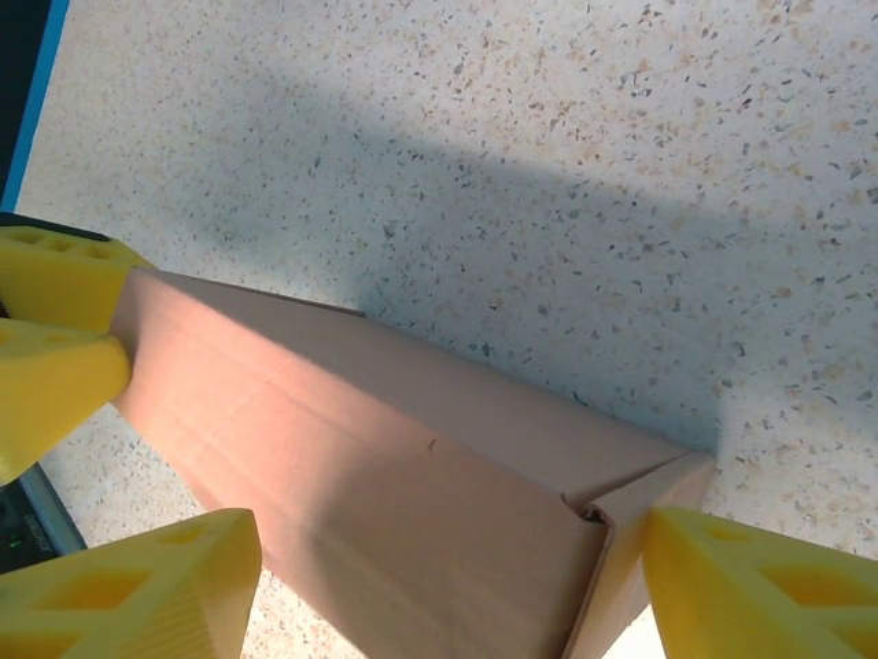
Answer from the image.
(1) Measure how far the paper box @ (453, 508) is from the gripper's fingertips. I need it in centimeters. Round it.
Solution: Distance is 1 cm.
